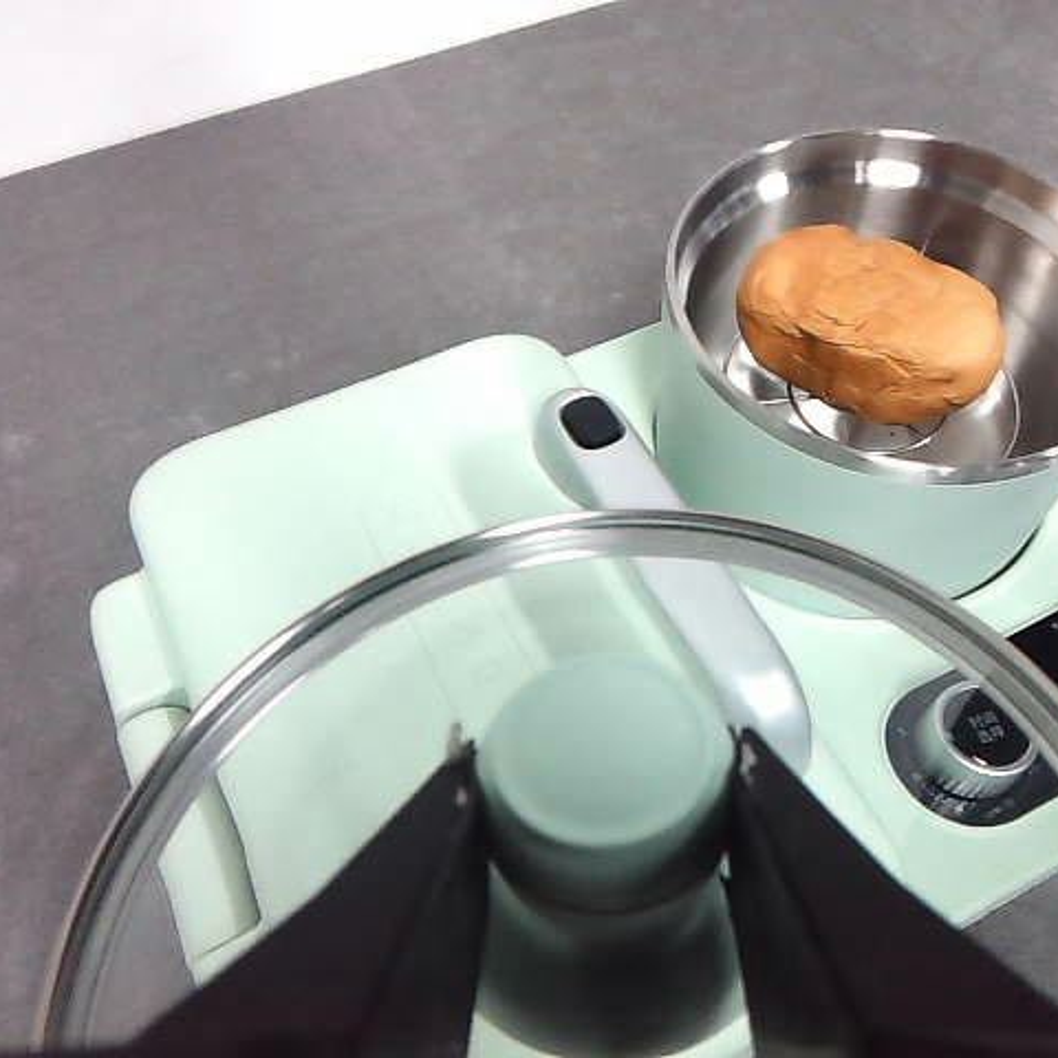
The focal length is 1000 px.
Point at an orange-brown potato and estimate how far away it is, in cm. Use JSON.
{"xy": [867, 322], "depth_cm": 33.0}
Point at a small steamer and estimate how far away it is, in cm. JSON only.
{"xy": [922, 439], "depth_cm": 36.6}
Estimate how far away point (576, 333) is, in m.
0.507
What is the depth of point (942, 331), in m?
0.327
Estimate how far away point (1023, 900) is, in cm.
35.7
